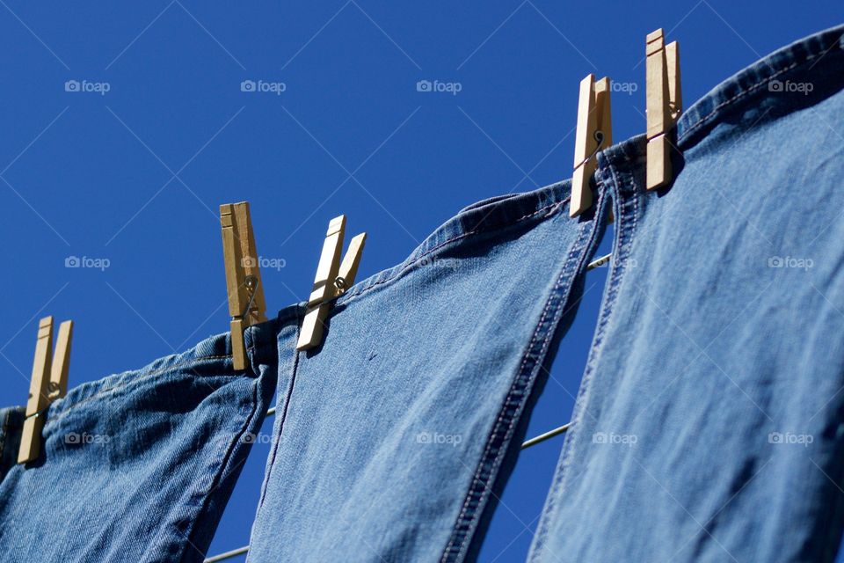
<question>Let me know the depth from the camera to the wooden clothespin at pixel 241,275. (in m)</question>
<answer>0.868 meters.</answer>
